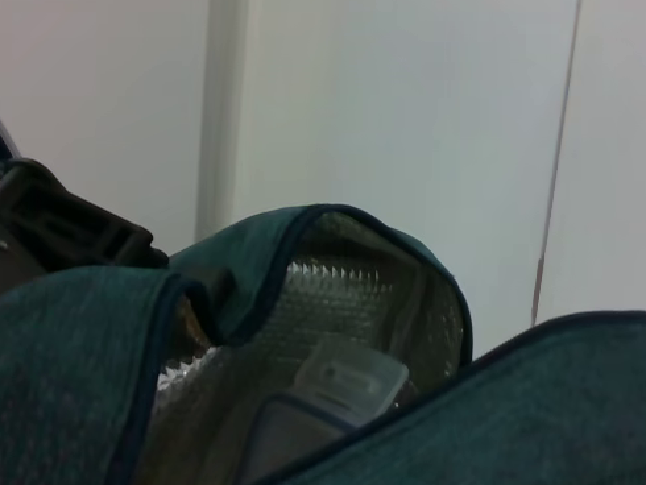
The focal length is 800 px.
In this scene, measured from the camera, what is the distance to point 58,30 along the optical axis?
1226 millimetres

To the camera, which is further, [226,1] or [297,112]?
[226,1]

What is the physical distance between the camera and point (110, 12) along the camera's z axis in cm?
122.7

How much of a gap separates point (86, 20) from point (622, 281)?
3.186ft

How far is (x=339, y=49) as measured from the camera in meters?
0.866

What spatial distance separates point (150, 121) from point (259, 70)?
26.0cm

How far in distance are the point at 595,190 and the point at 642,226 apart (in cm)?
4.6

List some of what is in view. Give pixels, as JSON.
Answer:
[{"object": "clear lunch box", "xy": [324, 396]}]

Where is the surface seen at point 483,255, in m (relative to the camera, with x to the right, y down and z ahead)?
(0.129, 0.010, 0.638)

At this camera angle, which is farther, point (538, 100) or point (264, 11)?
point (264, 11)

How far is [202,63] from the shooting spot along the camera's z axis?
125.9 cm

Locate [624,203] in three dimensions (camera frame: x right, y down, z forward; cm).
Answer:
(19.4, -2.5, 50.9)

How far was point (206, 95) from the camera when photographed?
1.269 meters

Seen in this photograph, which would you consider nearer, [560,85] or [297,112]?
[560,85]

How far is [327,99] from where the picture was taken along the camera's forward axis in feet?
2.937

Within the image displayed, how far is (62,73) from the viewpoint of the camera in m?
1.239

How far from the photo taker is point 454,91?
26.54 inches

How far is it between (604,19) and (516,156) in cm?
12.0
